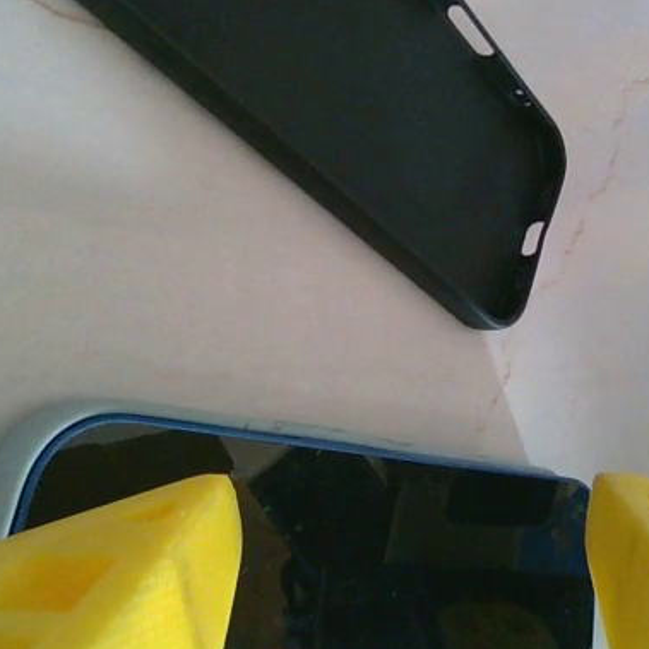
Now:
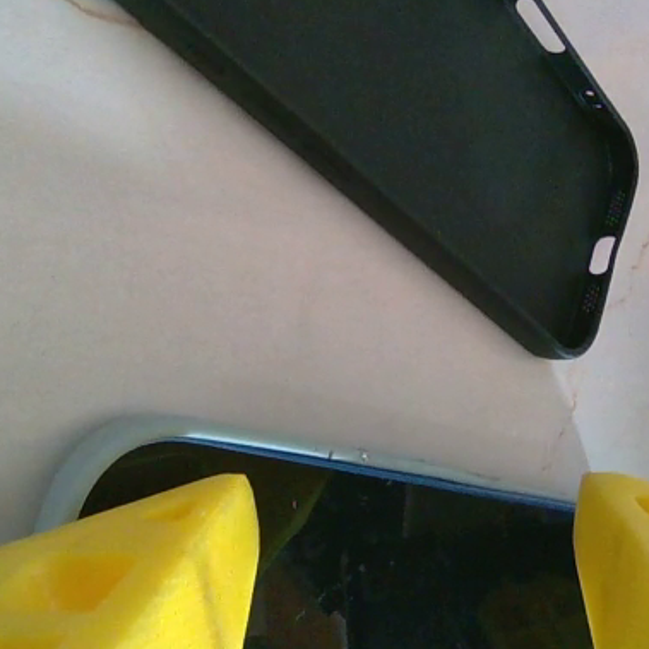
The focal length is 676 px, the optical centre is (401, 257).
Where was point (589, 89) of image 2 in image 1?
[518, 89]
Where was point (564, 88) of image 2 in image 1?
[495, 87]
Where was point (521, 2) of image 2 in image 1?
[452, 10]
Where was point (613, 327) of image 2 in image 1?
[546, 307]
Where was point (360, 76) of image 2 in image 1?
[302, 73]
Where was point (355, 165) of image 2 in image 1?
[295, 149]
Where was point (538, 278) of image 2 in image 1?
[471, 257]
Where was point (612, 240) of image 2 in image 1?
[541, 225]
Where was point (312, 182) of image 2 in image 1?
[258, 165]
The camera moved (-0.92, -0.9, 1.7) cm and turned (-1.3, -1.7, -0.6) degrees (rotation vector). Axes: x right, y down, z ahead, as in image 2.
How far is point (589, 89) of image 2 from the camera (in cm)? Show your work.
Same point in image 1: (518, 89)
Lens distortion: small
Corrected for the turn = (518, 89) rotated by (1.3, 1.7, 0.6) degrees = (541, 73)
Shift in x = 541 - 589 = -48 px
Pixels from centre = 541 - 401 = 140 px
Depth = (focal length × move right - pixels from centre × move ahead) / shift = (676 × (-0.92) - 140 × 1.7) / (-48) = (-621.92 - 238) / (-48) = -859.92 / (-48) = 17.9 cm
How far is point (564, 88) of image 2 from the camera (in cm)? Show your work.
Same point in image 1: (495, 87)
Lens distortion: small
Corrected for the turn = (495, 87) rotated by (1.3, 1.7, 0.6) degrees = (518, 71)
Shift in x = 518 - 564 = -46 px
Pixels from centre = 518 - 401 = 117 px
Depth = (focal length × move right - pixels from centre × move ahead) / shift = (676 × (-0.92) - 117 × 1.7) / (-46) = (-621.92 - 198.9) / (-46) = -820.82 / (-46) = 17.8 cm
